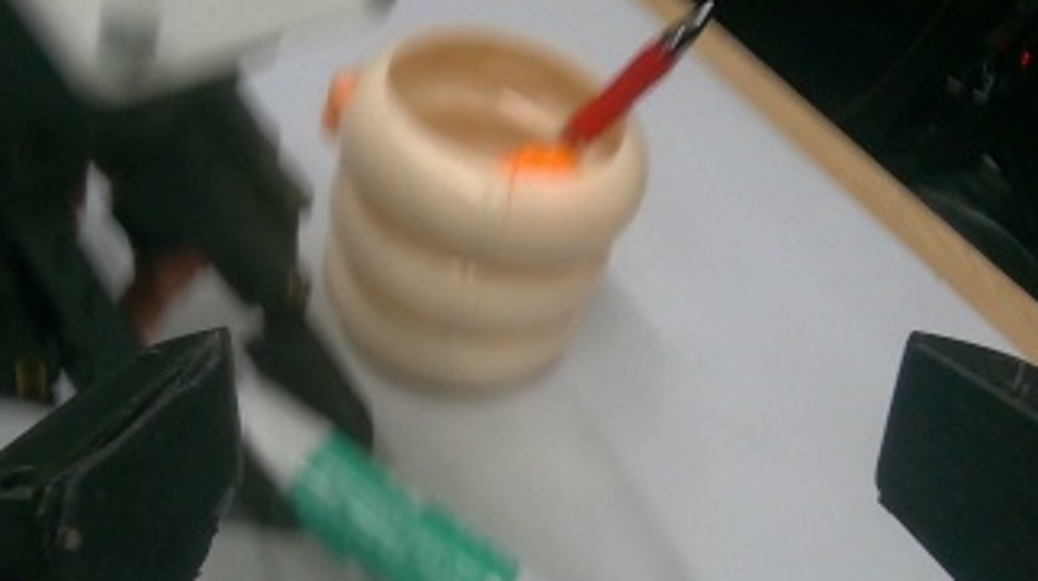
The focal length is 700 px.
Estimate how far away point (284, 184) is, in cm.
17.5
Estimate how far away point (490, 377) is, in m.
0.252
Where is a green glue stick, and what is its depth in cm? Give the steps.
Location: (457, 579)
Endpoints: (360, 565), (413, 496)
Span in the image = √((413 - 360)² + (565 - 496)²) = 87 px
Physical span ≈ 1.9 cm
Distance = focal length · physical span / span in the image = 700 · 1.9 / 87 = 15.3 cm
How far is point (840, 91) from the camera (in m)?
1.430
